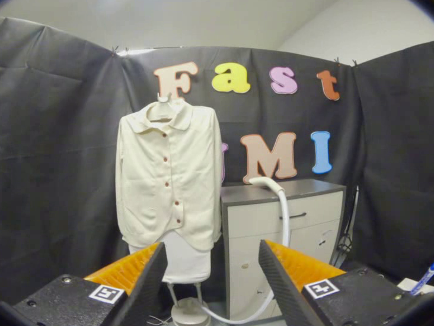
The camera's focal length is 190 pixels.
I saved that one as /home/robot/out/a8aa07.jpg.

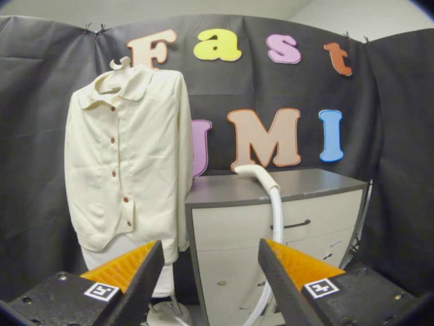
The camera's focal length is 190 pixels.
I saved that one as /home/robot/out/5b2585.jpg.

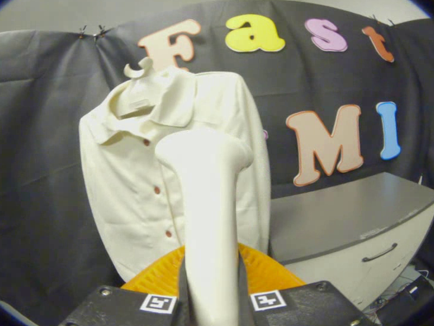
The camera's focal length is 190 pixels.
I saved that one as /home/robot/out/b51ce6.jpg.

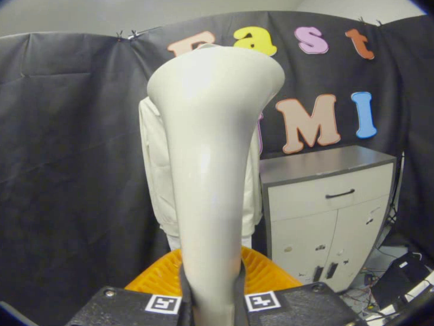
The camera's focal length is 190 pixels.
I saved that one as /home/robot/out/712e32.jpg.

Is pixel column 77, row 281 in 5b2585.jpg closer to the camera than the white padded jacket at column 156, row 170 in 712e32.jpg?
Yep.
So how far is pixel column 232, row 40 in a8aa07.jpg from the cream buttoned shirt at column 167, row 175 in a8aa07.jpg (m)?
2.278
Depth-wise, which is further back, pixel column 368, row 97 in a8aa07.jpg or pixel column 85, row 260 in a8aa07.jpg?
pixel column 368, row 97 in a8aa07.jpg
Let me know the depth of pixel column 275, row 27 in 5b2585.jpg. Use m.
0.793
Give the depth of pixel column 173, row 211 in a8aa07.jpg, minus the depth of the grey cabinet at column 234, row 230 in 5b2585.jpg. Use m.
0.212
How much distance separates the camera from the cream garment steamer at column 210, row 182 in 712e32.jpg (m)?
0.091
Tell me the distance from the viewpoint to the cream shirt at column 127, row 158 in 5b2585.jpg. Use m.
0.474
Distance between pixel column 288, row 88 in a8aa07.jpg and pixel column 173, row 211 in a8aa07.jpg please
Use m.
1.066
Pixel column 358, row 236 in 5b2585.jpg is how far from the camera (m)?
1.017
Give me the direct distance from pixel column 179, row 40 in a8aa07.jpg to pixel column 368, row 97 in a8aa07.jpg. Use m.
2.106
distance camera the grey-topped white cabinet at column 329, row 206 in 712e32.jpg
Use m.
0.569
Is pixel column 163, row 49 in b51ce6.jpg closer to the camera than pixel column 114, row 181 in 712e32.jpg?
Yep.
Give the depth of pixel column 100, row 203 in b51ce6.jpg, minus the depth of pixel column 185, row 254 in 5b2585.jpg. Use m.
-0.170
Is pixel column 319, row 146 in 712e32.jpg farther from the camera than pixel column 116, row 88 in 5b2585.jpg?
Yep.
